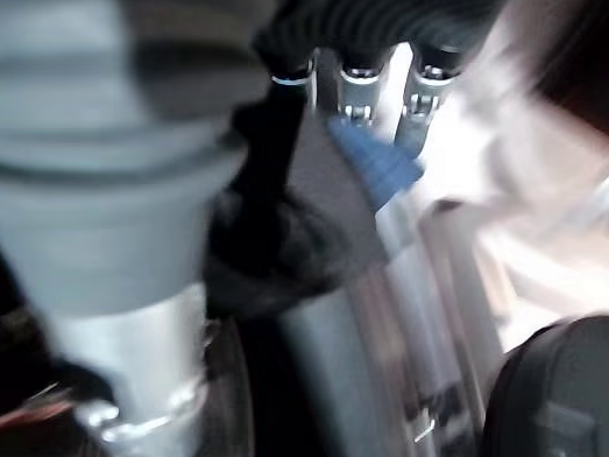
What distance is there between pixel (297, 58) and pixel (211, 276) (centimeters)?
about 6.7 centimeters
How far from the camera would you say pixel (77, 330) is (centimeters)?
about 6.6 centimeters
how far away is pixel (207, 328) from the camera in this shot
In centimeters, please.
about 13.7 centimeters
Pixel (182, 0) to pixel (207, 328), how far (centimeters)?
about 11.4 centimeters
